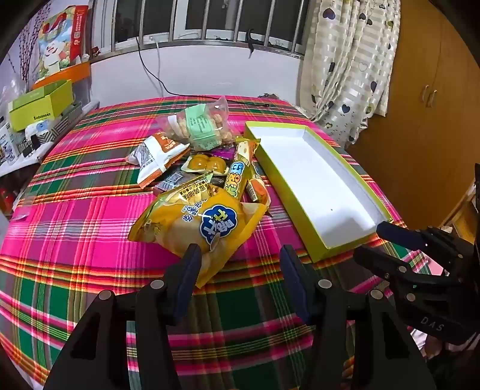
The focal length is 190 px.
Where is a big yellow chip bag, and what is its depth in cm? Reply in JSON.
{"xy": [192, 225], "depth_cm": 14.5}
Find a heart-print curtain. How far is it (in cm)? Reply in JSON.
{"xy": [344, 75], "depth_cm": 60.6}
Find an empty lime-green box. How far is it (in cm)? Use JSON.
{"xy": [317, 179], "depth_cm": 28.6}
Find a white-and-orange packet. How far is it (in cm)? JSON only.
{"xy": [156, 156], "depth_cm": 21.1}
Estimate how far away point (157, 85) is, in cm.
64.6
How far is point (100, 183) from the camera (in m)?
0.226
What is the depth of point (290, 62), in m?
0.668
